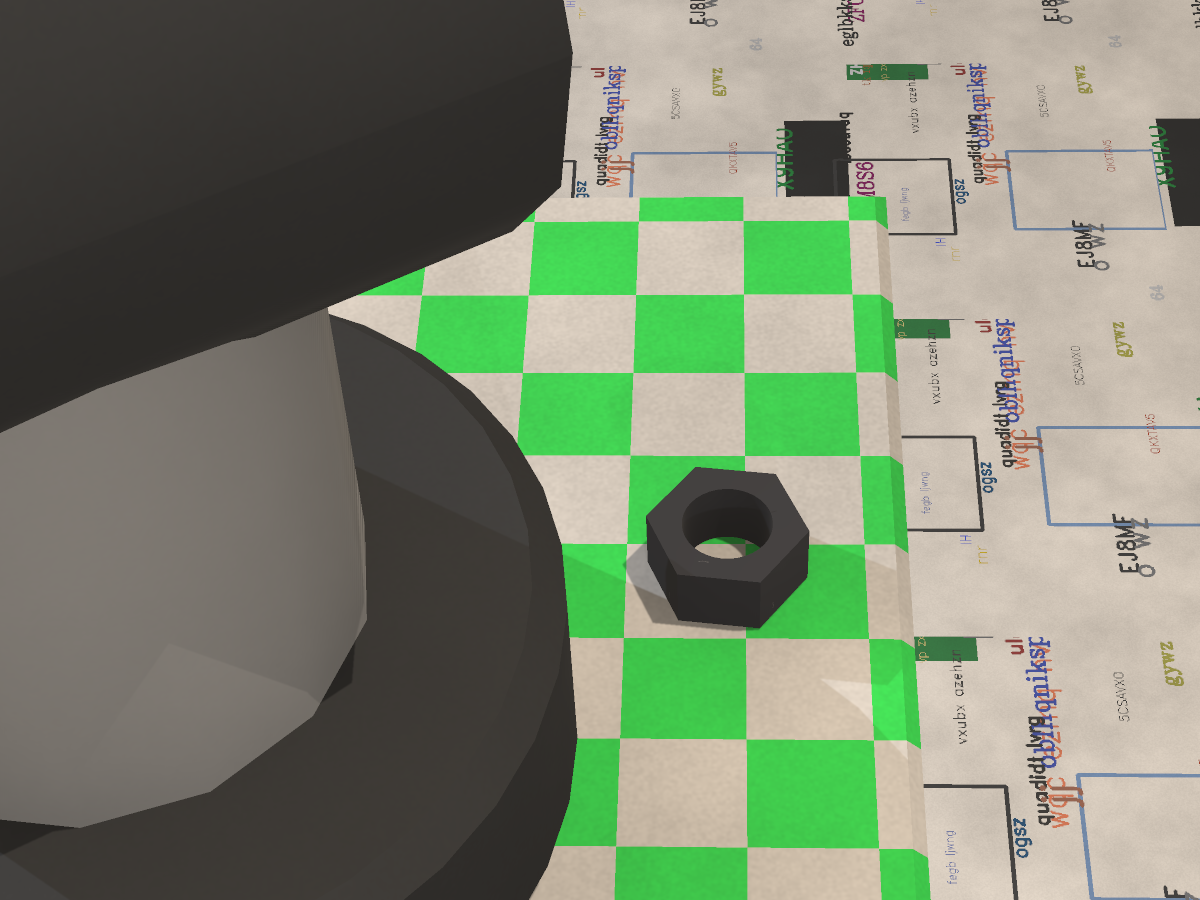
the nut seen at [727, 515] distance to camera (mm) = 337
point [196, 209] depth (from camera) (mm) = 203
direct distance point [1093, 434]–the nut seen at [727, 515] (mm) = 898
